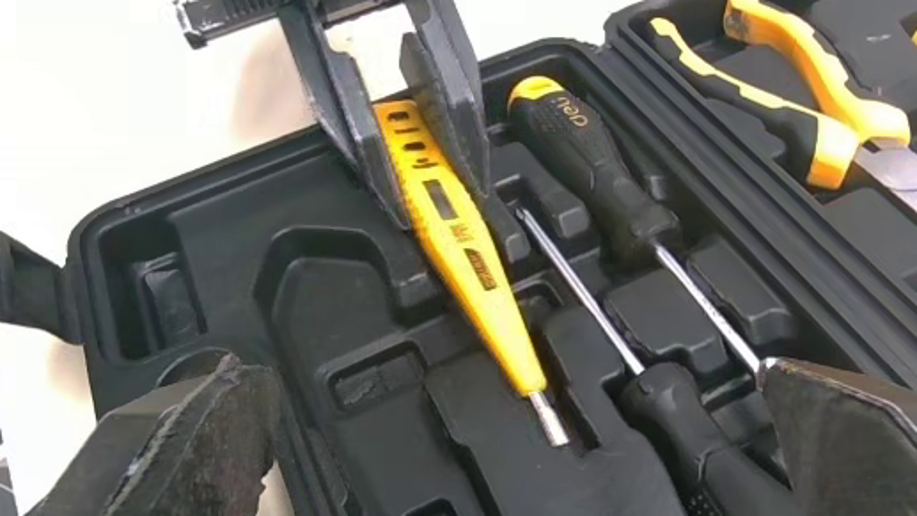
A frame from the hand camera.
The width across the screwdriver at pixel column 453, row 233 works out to 1.6 centimeters.
